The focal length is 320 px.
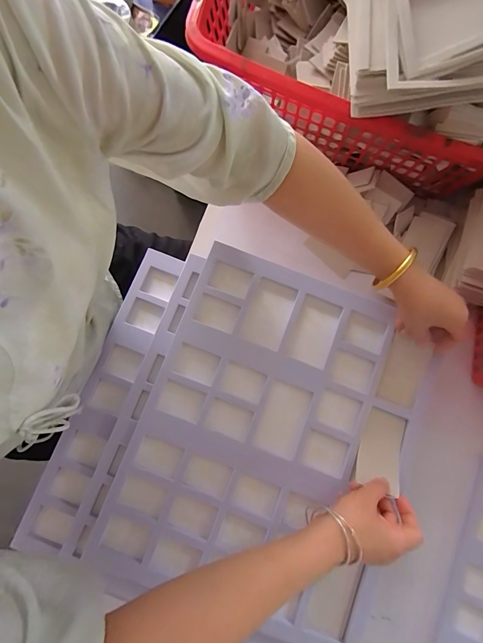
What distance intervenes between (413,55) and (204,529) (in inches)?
22.69

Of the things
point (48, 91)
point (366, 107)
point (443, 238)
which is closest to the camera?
point (48, 91)

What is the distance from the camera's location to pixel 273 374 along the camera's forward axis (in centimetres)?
42.5

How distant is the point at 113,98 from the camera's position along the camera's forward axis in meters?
0.22

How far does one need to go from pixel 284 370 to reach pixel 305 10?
0.52 metres

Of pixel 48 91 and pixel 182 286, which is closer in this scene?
pixel 48 91

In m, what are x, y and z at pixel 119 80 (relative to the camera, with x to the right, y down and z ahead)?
(-0.080, -0.158, 0.211)

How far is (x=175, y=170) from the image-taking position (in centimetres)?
29.1

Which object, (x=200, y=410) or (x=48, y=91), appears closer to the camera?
(x=48, y=91)

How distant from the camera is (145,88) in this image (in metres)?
0.22

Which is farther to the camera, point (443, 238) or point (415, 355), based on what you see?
point (443, 238)

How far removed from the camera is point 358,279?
0.52 meters

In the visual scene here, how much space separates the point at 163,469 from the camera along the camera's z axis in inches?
16.14

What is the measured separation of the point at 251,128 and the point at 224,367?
0.898ft

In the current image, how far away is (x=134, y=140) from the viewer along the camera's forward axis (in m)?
0.25

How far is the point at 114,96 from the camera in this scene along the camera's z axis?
0.22 m

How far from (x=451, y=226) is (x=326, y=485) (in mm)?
424

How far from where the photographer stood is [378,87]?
33.9cm

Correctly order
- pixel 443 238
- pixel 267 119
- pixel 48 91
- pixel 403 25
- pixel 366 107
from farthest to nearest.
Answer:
pixel 443 238, pixel 366 107, pixel 403 25, pixel 267 119, pixel 48 91

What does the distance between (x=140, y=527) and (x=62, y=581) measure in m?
0.14

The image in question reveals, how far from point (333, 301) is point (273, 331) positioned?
93 millimetres

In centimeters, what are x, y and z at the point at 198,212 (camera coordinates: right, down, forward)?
(-17.9, -45.7, 135.3)

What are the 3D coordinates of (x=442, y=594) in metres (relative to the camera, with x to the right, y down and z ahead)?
(0.288, 0.390, 0.456)
